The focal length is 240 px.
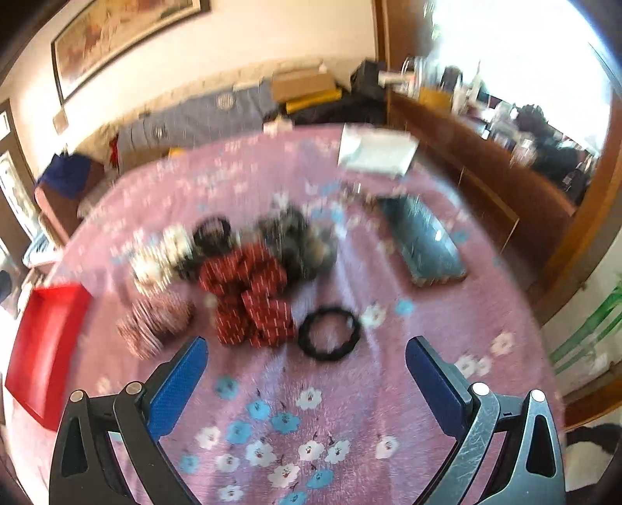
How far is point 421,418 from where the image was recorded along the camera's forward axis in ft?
0.492

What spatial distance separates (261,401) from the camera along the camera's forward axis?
0.175 metres

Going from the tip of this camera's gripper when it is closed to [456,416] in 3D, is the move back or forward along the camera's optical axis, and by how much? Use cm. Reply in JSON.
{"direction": "back", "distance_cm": 7.2}

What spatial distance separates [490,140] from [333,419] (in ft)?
1.763

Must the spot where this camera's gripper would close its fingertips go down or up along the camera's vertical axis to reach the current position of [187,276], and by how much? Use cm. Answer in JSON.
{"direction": "up", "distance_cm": 2.7}

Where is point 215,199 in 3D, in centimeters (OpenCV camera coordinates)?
(-16.1, -12.0, 38.6)

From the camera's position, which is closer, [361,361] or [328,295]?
[361,361]

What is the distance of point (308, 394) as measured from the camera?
0.177 m

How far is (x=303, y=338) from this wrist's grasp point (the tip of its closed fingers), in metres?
0.085

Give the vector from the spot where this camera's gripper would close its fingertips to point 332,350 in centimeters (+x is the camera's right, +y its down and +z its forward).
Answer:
(2.1, 3.6, 7.1)

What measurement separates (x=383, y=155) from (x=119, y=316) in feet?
1.698

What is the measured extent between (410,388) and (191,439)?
19.5cm

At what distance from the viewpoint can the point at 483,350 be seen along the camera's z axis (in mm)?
177

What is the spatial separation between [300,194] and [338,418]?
1.027ft

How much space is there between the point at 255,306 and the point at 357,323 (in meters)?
0.095

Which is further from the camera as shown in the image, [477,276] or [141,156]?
[141,156]

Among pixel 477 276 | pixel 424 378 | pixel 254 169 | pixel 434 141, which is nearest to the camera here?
pixel 424 378

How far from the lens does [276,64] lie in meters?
1.214

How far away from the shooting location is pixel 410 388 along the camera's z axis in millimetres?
169

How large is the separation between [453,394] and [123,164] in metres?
2.220

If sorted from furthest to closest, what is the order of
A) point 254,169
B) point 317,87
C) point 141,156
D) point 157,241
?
point 141,156, point 317,87, point 254,169, point 157,241

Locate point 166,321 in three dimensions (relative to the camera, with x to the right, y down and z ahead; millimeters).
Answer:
(-140, 54, 204)

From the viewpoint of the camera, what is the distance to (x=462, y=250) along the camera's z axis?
0.256 meters

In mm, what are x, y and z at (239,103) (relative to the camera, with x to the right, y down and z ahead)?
(-443, -1072, 1240)

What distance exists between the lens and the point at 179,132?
1316 millimetres

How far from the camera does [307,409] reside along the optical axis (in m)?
0.168
